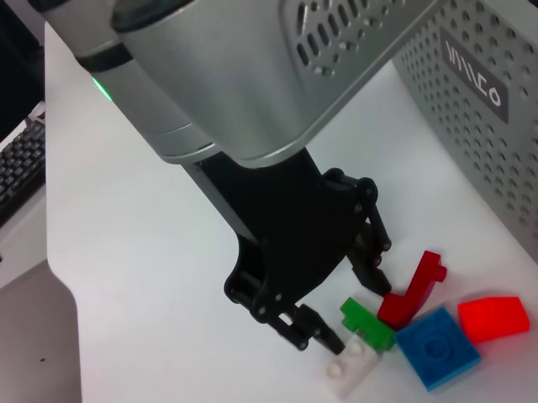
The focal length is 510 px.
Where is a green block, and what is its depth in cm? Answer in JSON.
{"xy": [367, 322], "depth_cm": 28.0}
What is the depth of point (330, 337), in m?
0.268
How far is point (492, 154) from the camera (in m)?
0.252
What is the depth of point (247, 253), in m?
0.225
